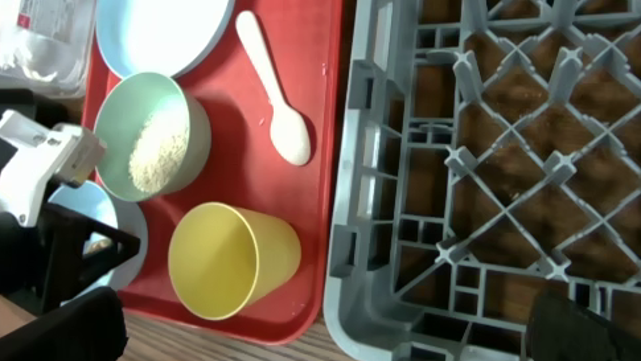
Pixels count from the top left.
Should a centred tool travel towards or away from the right side of the frame to grab the light blue bowl at 165,0? away from
Which side of the frame should the arm head for if it wants to touch the light blue bowl at 165,0: left or right? left
Suppose the photo fades out column by column, beginning on the left. Is the pale green bowl at 148,93 gone before the middle of the picture? yes
